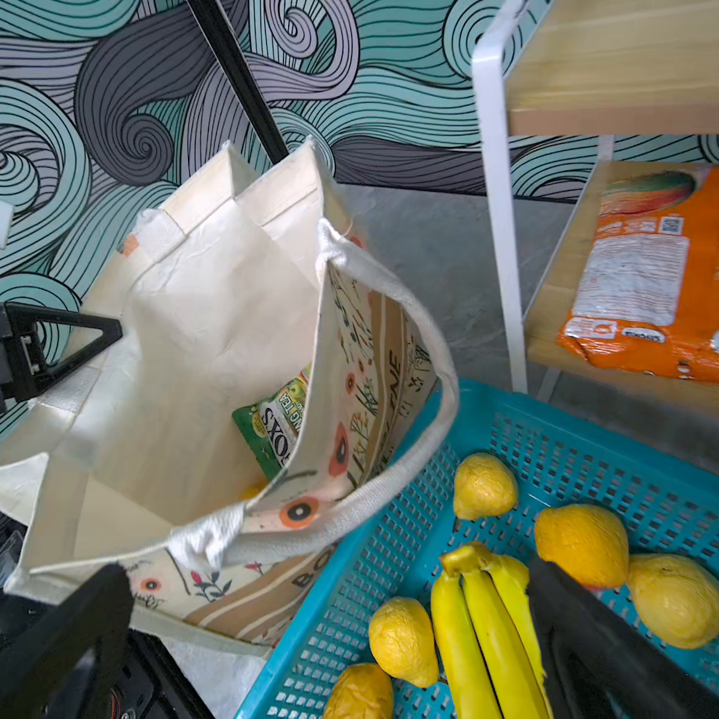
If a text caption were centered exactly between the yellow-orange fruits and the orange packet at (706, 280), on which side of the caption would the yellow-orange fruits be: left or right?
left
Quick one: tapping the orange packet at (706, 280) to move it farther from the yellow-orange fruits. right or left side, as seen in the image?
left
